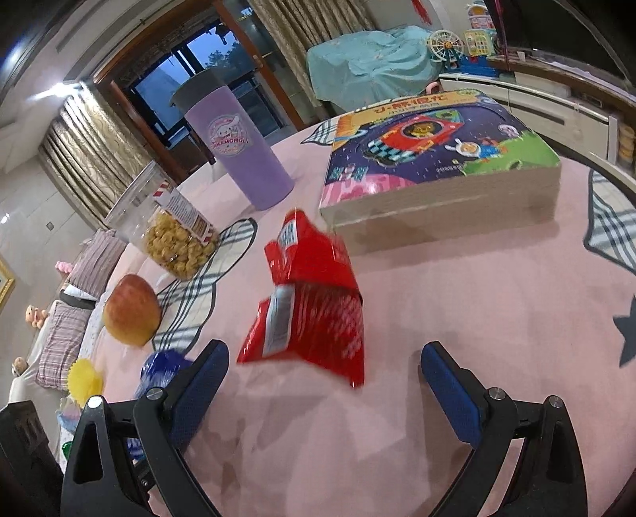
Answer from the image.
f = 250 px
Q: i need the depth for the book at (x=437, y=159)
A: 5.4 in, roughly.
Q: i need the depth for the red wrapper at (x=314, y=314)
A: 4.2 in, roughly.
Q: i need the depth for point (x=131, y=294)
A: 8.8 in, roughly.
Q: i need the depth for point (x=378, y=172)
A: 6.0 in, roughly.
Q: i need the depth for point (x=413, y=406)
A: 3.9 in, roughly.
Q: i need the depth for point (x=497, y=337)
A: 3.9 in, roughly.
